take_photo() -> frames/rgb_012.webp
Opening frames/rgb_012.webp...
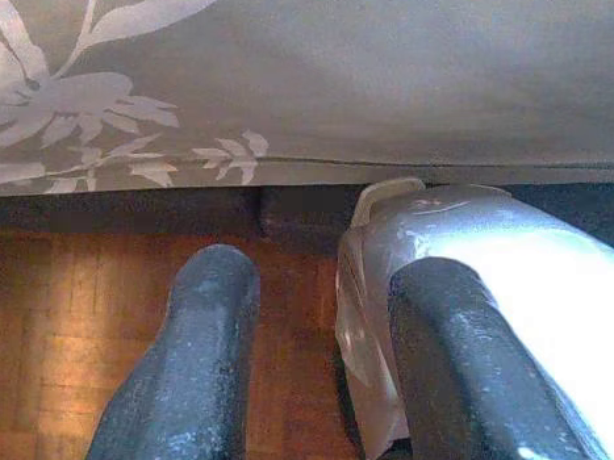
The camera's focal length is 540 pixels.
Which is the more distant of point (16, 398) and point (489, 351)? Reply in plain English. Out of point (16, 398) and point (489, 351), the one further from the camera is point (16, 398).
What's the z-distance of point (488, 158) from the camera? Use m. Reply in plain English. In this image, the depth of point (488, 158) is roughly 0.217 metres.
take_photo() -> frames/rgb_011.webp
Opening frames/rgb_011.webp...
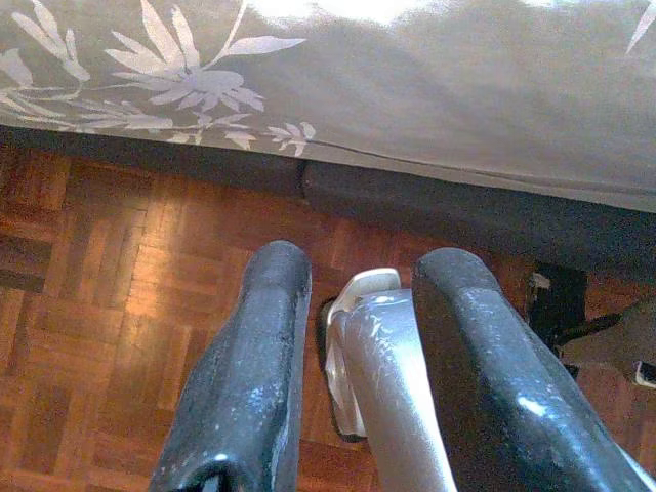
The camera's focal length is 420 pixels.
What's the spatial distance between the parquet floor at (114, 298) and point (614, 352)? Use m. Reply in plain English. A string stretched from the parquet floor at (114, 298) to point (614, 352) would measure 0.691 metres.
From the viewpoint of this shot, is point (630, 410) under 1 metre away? Yes.
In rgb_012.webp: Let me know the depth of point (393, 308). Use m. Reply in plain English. The distance from the camera to point (393, 308) comes out to 0.101 metres.
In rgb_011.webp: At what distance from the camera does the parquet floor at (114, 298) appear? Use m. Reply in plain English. The parquet floor at (114, 298) appears at a camera distance of 0.666 metres.
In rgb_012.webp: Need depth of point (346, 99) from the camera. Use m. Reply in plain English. The picture puts point (346, 99) at a depth of 0.171 metres.
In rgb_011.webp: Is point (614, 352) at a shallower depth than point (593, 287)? Yes.
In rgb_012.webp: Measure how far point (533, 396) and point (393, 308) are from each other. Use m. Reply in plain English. The vector from point (533, 396) to point (393, 308) has a length of 0.041 metres.
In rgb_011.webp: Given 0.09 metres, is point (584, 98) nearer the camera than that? No.
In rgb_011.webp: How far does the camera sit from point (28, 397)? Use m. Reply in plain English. Relative to the camera, point (28, 397) sits at a depth of 0.651 metres.
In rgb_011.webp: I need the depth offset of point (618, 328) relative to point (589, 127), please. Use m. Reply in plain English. The depth of point (618, 328) exceeds that of point (589, 127) by 0.222 metres.
